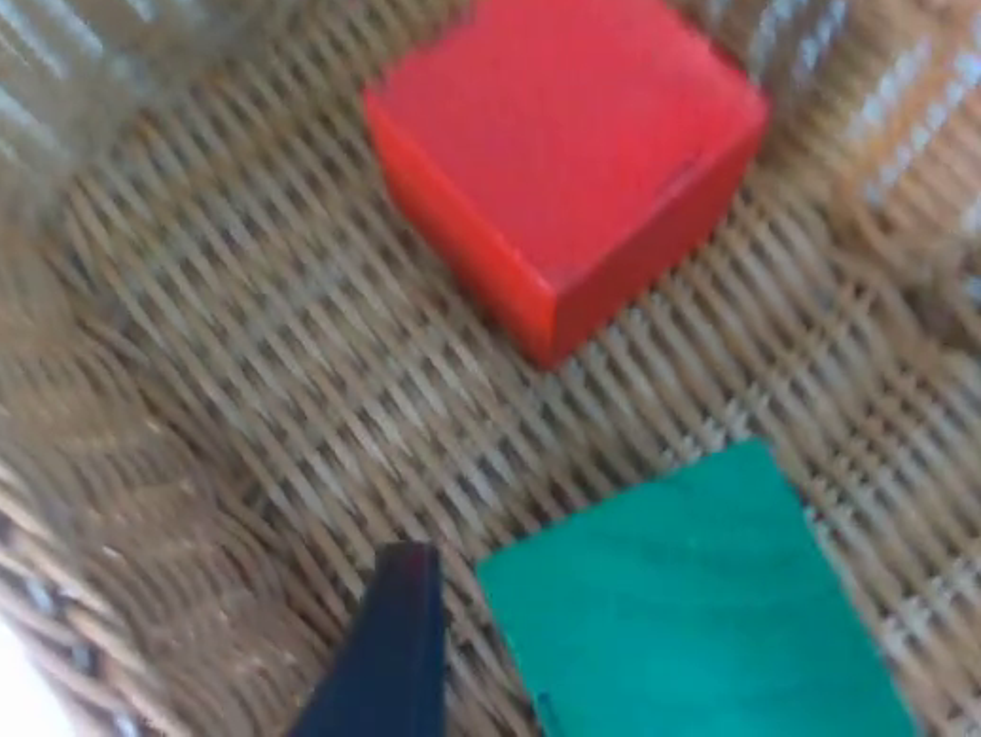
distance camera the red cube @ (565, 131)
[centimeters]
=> 19.3 centimeters
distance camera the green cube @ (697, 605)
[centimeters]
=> 17.3 centimeters
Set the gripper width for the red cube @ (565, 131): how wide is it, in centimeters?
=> 6.5 centimeters
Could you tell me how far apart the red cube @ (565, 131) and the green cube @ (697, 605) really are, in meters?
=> 0.078 meters
